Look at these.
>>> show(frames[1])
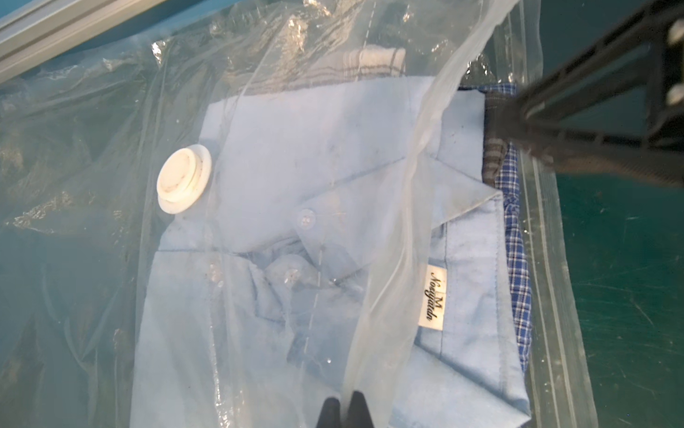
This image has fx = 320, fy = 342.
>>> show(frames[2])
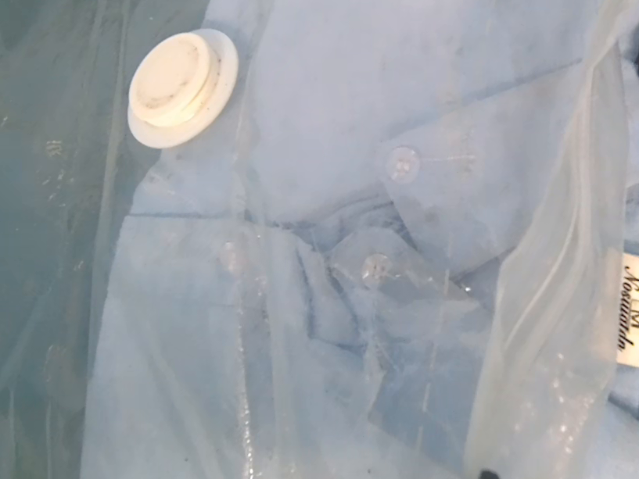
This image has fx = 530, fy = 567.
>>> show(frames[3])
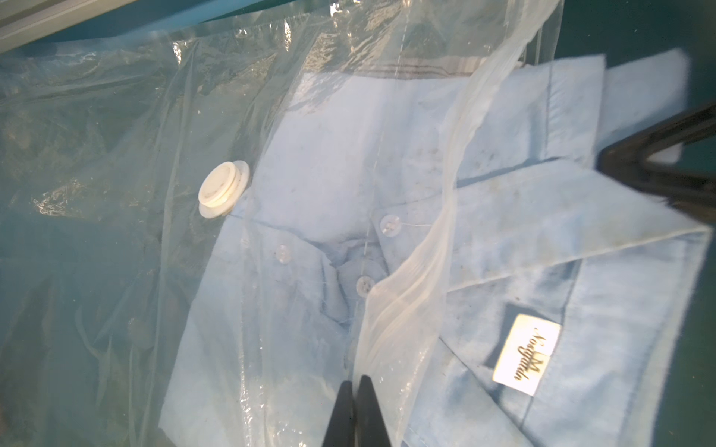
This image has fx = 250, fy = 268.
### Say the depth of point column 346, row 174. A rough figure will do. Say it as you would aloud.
twenty centimetres

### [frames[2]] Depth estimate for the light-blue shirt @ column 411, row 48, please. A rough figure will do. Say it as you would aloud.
nineteen centimetres

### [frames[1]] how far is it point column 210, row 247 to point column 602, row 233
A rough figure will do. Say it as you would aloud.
twenty-six centimetres

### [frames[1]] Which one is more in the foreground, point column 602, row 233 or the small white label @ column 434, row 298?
the small white label @ column 434, row 298

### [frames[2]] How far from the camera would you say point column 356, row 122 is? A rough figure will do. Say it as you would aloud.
twenty centimetres

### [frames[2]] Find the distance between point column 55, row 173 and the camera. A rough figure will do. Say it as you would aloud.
thirty-three centimetres

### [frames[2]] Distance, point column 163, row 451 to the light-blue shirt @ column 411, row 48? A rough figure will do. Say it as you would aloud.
seventeen centimetres

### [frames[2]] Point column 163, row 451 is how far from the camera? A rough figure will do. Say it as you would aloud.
twenty-three centimetres

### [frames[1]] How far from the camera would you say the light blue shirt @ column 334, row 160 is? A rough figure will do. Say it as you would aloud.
twenty centimetres

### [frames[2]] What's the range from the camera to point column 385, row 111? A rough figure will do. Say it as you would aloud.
nineteen centimetres

